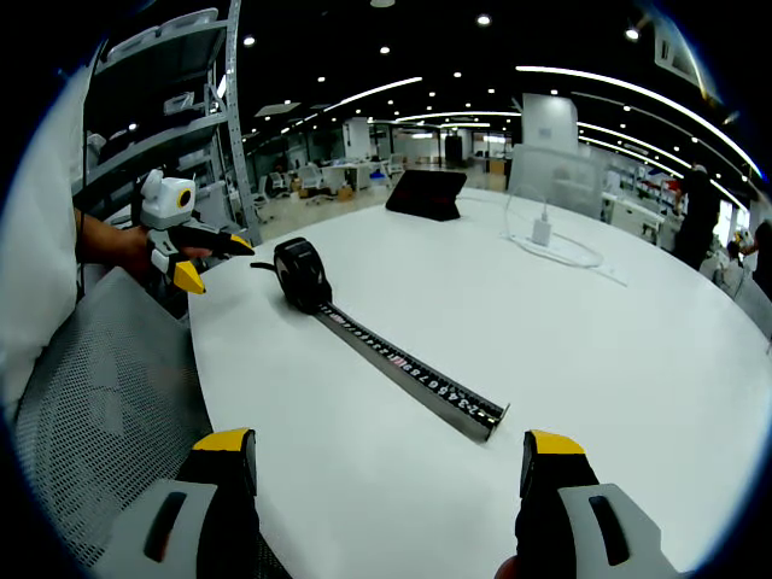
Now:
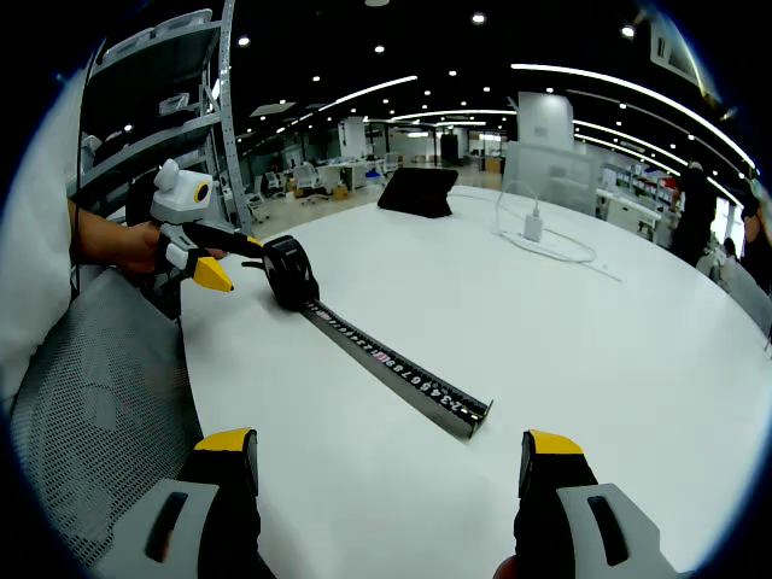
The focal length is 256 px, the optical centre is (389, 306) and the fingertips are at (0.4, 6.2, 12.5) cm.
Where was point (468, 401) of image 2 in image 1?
[484, 405]
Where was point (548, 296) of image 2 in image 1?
[557, 300]
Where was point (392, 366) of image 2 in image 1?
[409, 370]
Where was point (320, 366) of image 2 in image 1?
[335, 369]
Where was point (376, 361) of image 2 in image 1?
[393, 365]
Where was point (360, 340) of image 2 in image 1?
[375, 344]
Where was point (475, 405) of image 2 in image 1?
[492, 409]
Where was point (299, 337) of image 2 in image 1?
[312, 339]
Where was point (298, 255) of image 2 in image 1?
[312, 257]
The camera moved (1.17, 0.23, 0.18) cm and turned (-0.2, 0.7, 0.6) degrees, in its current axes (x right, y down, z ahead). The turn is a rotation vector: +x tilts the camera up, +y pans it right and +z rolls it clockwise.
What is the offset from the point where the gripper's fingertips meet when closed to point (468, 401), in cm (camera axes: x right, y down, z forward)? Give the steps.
Match in image 1: (484, 405)
Lens distortion: too large to triangulate
Depth by eye ≈ 16.8 cm
Right of the camera ≈ 5.6 cm
Down from the camera ≈ 6.8 cm
Offset = (right, down, depth) - fingertips = (5.6, 6.8, 16.8) - (0.4, 6.2, 12.5) = (5.2, 0.6, 4.3) cm
Between the fingers? no
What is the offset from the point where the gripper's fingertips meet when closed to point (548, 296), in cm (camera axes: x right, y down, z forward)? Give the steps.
Match in image 1: (557, 300)
Lens distortion: too large to triangulate
Depth by eye ≈ 28.3 cm
Right of the camera ≈ 20.4 cm
Down from the camera ≈ -1.4 cm
Offset = (right, down, depth) - fingertips = (20.4, -1.4, 28.3) - (0.4, 6.2, 12.5) = (20.0, -7.6, 15.8) cm
Between the fingers? no
